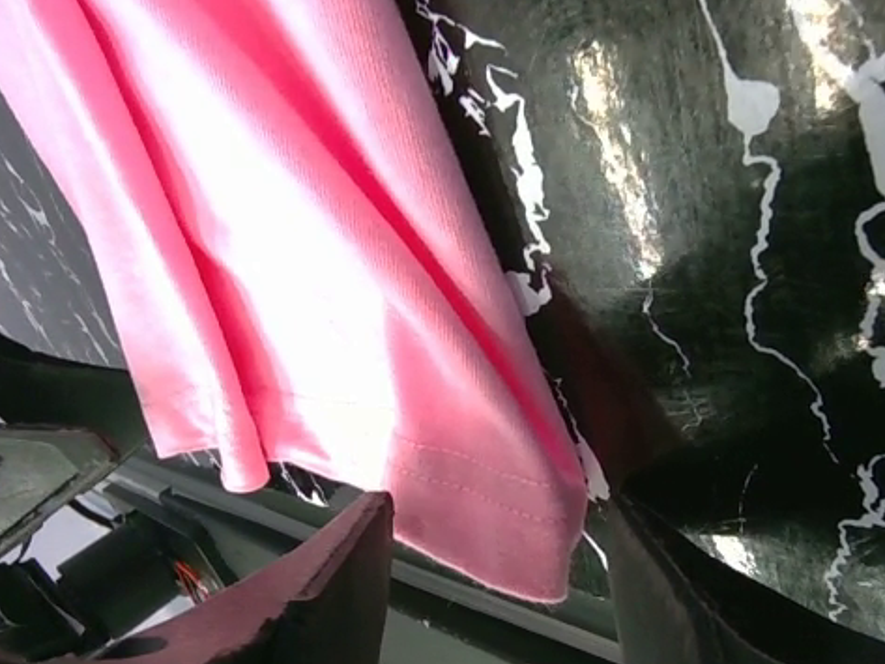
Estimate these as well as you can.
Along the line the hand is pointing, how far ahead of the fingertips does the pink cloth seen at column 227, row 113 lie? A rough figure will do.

2 inches.

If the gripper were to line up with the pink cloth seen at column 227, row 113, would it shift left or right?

Left.

